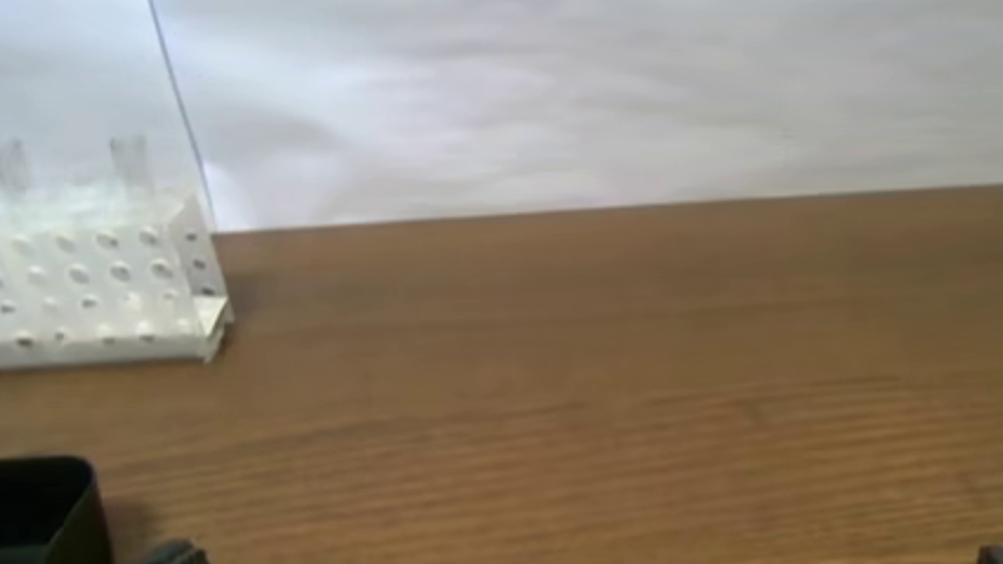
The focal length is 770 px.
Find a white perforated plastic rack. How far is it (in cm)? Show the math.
Pixel: (60, 274)
Endpoints: (27, 192), (39, 364)
Apparent size = sqrt((39 - 27)^2 + (364 - 192)^2) = 172 px
Actual size: about 9.8 cm
Distance from the camera = focal length * actual size / apparent size = 770 * 9.8 / 172 = 43.9 cm
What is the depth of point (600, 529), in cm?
33.4
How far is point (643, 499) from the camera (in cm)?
35.0
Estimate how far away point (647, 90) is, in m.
0.586
